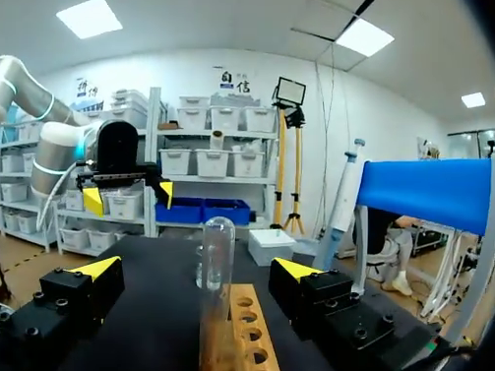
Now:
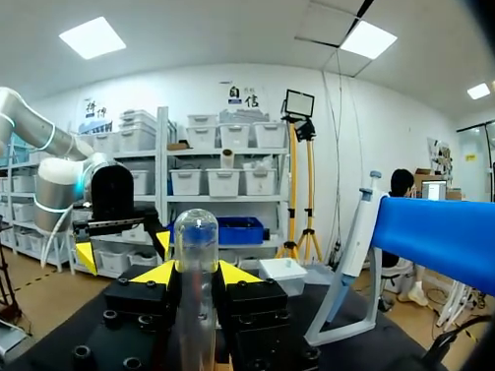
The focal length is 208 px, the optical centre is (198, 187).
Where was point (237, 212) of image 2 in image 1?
[224, 193]
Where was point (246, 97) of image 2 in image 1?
[238, 83]
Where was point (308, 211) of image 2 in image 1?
[294, 195]
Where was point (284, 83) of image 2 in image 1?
[277, 71]
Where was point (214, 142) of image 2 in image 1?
[204, 124]
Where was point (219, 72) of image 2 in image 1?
[213, 57]
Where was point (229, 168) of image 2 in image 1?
[219, 149]
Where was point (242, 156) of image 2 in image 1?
[232, 139]
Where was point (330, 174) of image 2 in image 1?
[317, 162]
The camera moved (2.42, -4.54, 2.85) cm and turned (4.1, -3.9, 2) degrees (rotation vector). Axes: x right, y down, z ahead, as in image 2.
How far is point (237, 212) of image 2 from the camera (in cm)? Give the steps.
Same point in image 1: (224, 193)
Lens distortion: small
Without the rotation = (224, 193) rotated by (-4.1, 3.9, -2) degrees = (239, 207)
Parallax in y = 207 − 212 = -5 px, too small to triangulate
Depth ≈ 232.8 cm
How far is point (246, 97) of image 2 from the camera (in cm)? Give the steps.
Same point in image 1: (238, 83)
Lens distortion: too large to triangulate
Depth ≈ 229.8 cm
